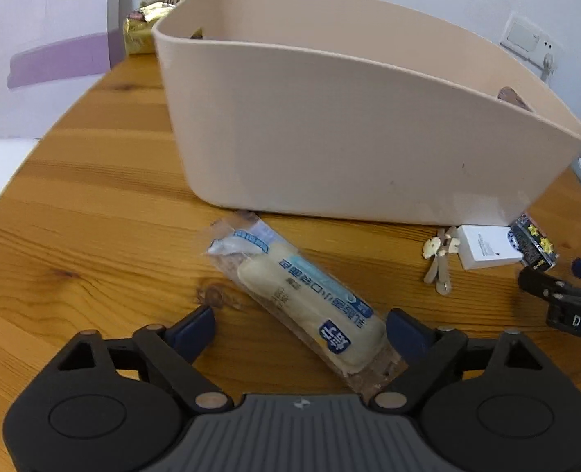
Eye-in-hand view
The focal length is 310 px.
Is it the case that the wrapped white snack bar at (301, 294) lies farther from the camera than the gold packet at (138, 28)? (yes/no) no
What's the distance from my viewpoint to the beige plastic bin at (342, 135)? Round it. 13 centimetres
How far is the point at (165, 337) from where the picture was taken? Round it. 10 centimetres
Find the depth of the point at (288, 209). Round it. 19 centimetres
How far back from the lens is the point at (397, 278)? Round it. 19 centimetres
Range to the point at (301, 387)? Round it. 14 centimetres
